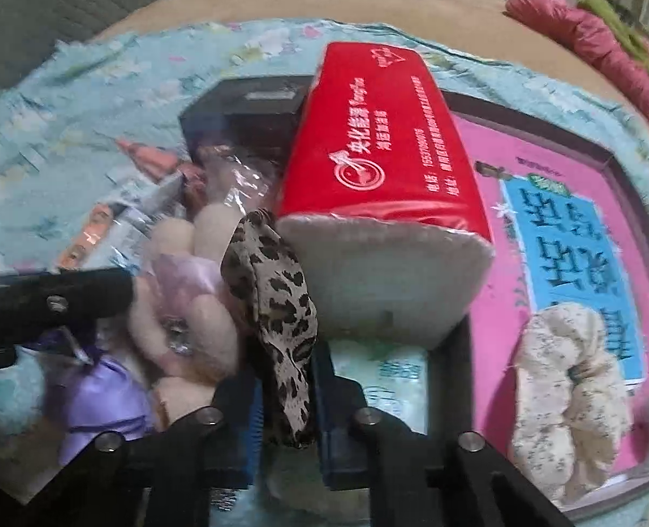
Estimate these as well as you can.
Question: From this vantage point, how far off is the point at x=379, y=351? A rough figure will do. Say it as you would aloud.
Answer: Fourteen centimetres

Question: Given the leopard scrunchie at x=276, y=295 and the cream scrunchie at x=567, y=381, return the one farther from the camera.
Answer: The cream scrunchie

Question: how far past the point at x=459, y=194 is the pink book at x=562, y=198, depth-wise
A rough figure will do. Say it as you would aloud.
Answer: Thirteen centimetres

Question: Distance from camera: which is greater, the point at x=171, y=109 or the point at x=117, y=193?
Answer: The point at x=171, y=109

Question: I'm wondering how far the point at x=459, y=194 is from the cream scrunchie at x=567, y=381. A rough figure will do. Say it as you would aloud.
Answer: Eleven centimetres

